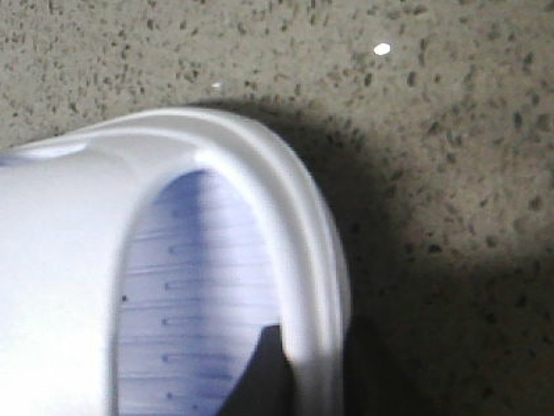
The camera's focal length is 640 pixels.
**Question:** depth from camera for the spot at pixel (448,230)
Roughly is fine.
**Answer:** 0.13 m

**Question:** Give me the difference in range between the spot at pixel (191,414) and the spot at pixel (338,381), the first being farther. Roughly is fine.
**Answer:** 0.06 m

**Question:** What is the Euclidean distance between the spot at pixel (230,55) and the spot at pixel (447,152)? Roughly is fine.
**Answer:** 0.07 m

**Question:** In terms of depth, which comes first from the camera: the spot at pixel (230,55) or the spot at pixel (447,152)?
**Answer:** the spot at pixel (447,152)

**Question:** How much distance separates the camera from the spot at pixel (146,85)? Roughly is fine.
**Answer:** 0.18 m

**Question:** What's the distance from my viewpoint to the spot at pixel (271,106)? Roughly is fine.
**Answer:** 0.16 m

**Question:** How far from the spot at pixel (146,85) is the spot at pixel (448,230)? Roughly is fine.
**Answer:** 0.10 m

